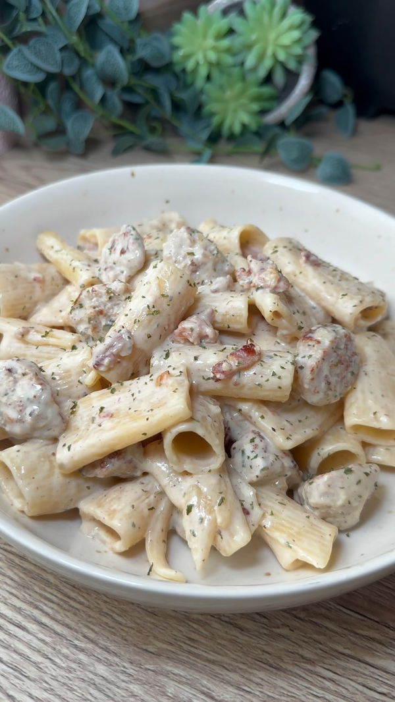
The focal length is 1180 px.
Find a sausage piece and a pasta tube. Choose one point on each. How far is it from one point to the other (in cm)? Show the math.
Sausage piece: at (326, 363), depth ~ 39.3 cm
Pasta tube: at (240, 383), depth ~ 39.0 cm
Offset across the image ~ 2.9 cm
Depth offset = 39.3 - 39.0 = 0.3 cm
Distance = sqrt(offset across the image**2 + depth offset**2) = sqrt(2.9**2 + 0.3**2) = 2.9 cm
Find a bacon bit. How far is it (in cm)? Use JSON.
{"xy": [263, 275], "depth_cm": 41.9}
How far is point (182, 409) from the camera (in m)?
0.37
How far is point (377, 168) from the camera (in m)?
0.62
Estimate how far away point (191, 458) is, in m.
0.39
